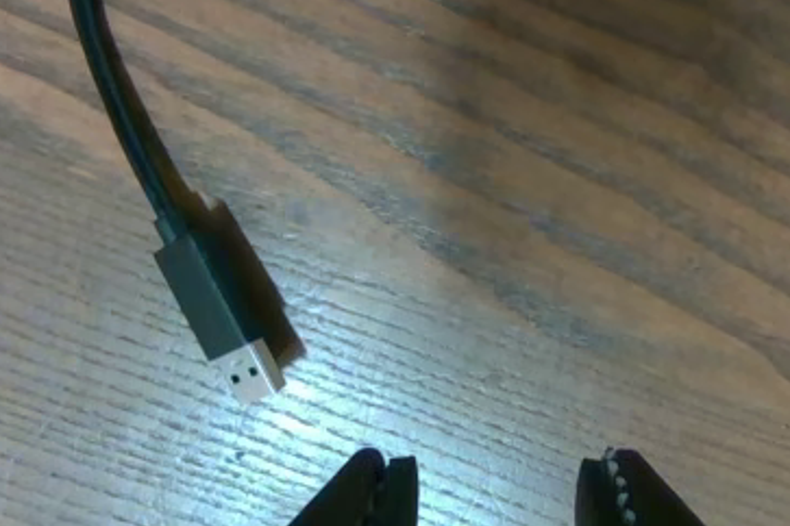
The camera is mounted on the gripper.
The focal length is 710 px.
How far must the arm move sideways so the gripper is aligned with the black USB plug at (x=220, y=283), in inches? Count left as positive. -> 2.3
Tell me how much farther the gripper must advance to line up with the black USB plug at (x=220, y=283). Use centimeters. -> 6.3
